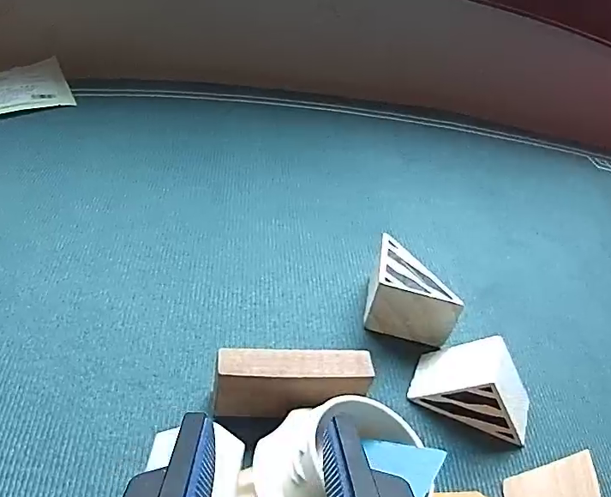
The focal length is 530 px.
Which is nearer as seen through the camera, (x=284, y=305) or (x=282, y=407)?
(x=282, y=407)

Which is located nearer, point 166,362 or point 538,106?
point 166,362

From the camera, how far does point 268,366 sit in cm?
19.0

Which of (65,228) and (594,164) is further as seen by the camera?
(594,164)

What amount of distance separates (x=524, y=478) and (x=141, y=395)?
161 millimetres

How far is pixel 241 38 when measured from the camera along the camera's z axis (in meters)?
0.48

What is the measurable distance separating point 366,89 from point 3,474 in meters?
0.48

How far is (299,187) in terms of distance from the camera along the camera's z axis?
350 mm

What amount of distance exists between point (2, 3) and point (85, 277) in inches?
14.48

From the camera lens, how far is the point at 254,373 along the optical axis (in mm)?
186

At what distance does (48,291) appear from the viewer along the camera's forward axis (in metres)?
0.23

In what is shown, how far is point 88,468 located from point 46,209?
0.17 metres

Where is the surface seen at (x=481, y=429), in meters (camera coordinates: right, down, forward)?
(0.078, 0.078, 0.213)

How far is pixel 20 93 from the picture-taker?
39.7 cm

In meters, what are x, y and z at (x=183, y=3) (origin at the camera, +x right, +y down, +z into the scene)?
(-0.112, -0.237, 0.458)

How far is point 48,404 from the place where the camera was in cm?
18.6

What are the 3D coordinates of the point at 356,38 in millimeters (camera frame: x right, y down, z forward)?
(53, -210, 497)

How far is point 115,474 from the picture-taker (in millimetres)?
169

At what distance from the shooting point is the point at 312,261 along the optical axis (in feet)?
0.95

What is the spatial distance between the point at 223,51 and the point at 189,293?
0.32m

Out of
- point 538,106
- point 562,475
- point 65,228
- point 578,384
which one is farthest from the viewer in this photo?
point 538,106

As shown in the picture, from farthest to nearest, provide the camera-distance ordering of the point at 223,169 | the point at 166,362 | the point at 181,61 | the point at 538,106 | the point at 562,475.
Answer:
1. the point at 538,106
2. the point at 181,61
3. the point at 223,169
4. the point at 166,362
5. the point at 562,475

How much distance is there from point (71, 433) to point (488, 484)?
16.8 centimetres
